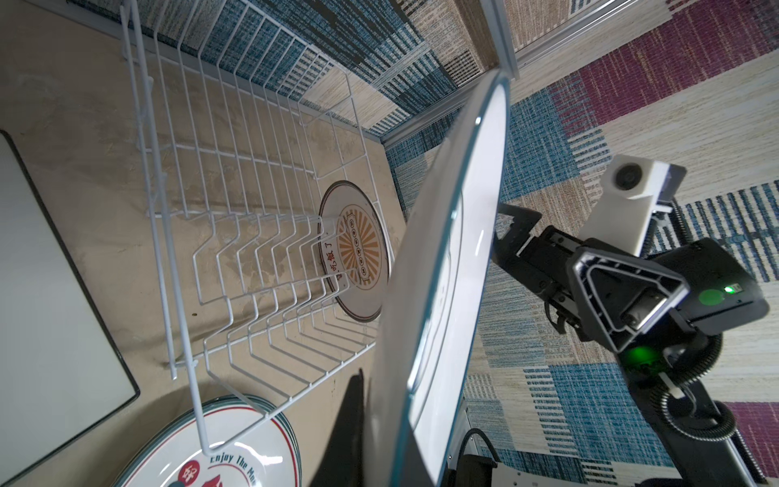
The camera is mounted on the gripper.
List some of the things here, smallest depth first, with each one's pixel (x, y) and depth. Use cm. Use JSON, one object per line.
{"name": "round plate with orange pattern", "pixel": [353, 248], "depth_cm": 42.9}
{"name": "white wire dish rack", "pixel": [240, 118], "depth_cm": 43.5}

